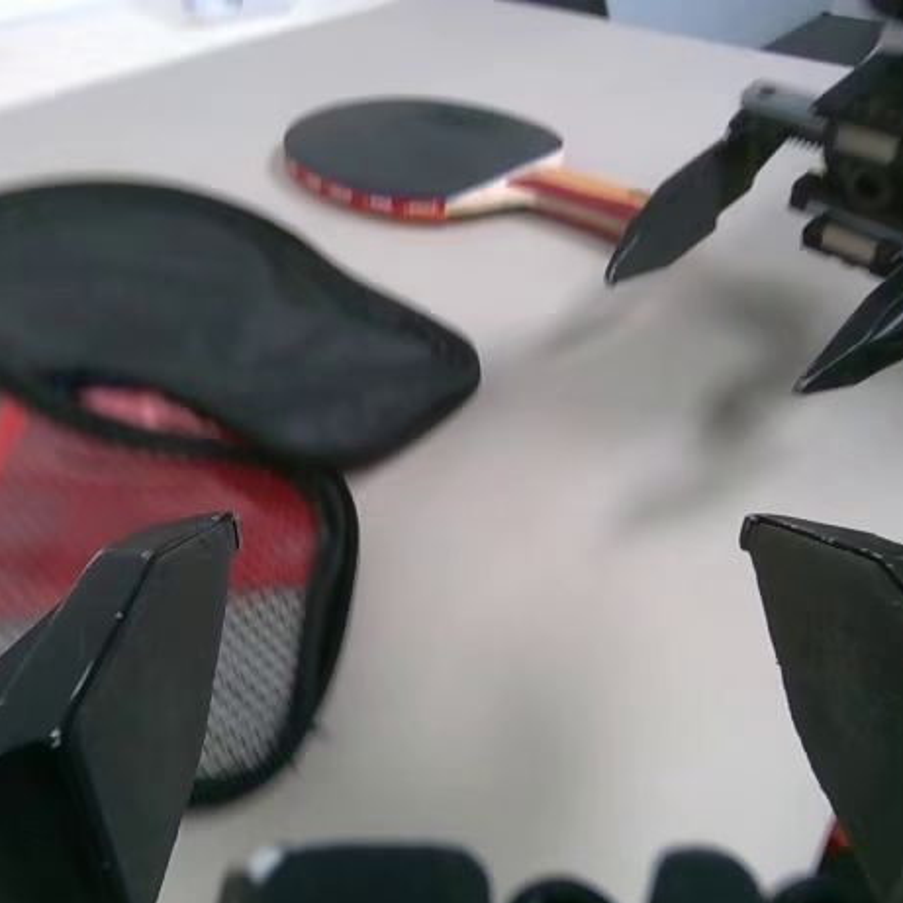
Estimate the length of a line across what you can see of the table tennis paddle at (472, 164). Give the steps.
Physical span ≈ 16.5 cm
Edge pixels: (285, 146), (580, 175)
Span in pixels = √((580 - 285)² + (175 - 146)²) = 296 px
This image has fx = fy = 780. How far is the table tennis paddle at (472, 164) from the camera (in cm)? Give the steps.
Depth = focal length × physical span / span in pixels = 780 × 16.5 / 296 = 43.5 cm
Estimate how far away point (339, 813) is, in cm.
17.3
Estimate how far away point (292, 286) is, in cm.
32.8
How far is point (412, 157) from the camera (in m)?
0.43
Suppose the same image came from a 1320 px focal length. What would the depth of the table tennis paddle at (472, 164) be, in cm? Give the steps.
Depth = focal length × physical span / span in pixels = 1320 × 16.5 / 296 = 73.6 cm
